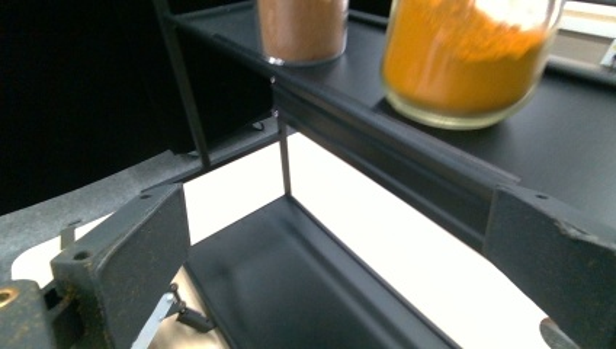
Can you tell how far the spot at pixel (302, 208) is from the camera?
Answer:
Around 0.49 m.
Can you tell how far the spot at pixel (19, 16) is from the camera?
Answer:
Around 0.90 m.
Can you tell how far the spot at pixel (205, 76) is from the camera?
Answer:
Around 1.29 m.
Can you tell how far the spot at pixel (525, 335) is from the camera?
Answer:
Around 0.35 m.
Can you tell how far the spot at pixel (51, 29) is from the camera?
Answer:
Around 0.95 m.
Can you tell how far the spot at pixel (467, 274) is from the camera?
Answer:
Around 0.41 m.
